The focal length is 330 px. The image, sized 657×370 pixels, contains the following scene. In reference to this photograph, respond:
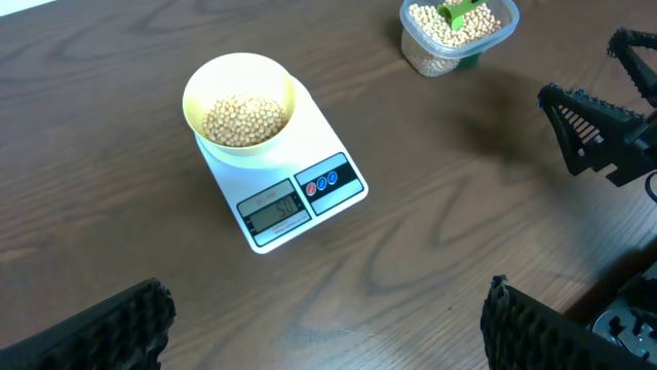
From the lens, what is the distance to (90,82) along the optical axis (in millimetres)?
429

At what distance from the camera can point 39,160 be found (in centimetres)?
38.4

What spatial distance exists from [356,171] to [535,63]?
360 mm

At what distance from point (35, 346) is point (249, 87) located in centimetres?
36.3

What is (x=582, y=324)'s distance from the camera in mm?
374

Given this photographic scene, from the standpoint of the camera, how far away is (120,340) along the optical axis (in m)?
0.074

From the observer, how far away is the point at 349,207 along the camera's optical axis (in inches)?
15.74

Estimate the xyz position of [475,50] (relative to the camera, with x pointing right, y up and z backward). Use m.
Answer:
(0.187, 0.174, -0.428)

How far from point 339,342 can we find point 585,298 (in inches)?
11.60

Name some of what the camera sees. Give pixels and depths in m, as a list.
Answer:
- pale yellow bowl (241, 75): 0.381 m
- white digital scale (269, 228): 0.365 m

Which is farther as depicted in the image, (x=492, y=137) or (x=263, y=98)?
(x=492, y=137)

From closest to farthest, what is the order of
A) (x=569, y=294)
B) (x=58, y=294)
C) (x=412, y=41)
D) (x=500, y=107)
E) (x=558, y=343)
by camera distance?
(x=558, y=343)
(x=58, y=294)
(x=569, y=294)
(x=412, y=41)
(x=500, y=107)

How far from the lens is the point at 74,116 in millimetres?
409

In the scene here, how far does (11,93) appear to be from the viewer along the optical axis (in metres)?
0.413

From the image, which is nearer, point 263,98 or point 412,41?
point 263,98

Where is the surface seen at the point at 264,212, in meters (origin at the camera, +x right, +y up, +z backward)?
(-0.074, -0.029, -0.368)

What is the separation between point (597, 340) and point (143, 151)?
44.3 centimetres

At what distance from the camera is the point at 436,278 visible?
379 millimetres
